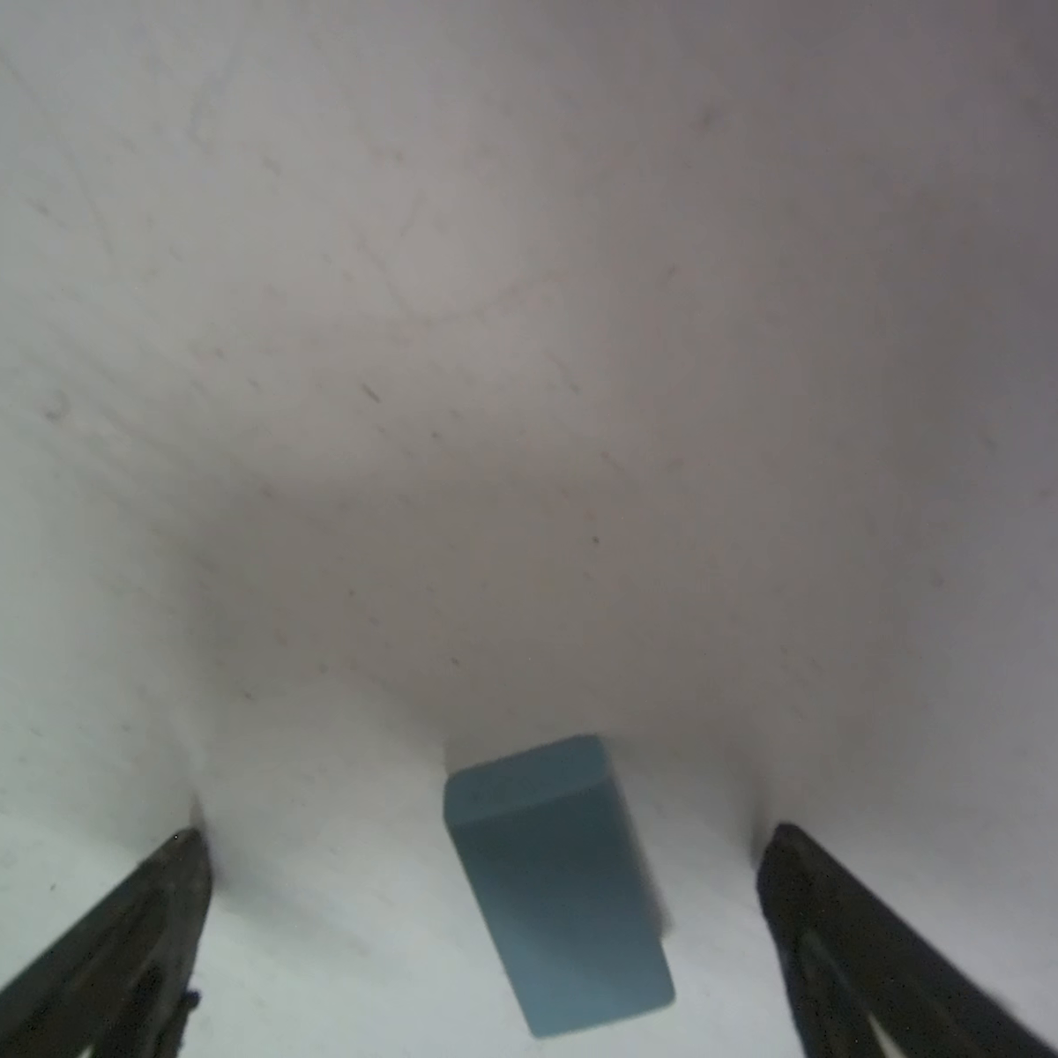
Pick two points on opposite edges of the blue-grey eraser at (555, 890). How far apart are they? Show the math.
Actual span ~ 2.6 cm
Opposite edges: (482, 916), (643, 860)
Apparent span = sqrt((643 - 482)**2 + (916 - 860)**2) = 170 px
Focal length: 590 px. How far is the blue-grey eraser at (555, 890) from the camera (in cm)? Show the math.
Depth = focal length * actual span / apparent span = 590 * 2.6 / 170 = 9.0 cm
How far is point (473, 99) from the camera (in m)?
0.064
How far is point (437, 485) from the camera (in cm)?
7.8
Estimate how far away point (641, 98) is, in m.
0.064
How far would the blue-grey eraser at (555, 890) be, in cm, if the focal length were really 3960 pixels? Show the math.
Depth = focal length * actual span / apparent span = 3960 * 2.6 / 170 = 60.6 cm
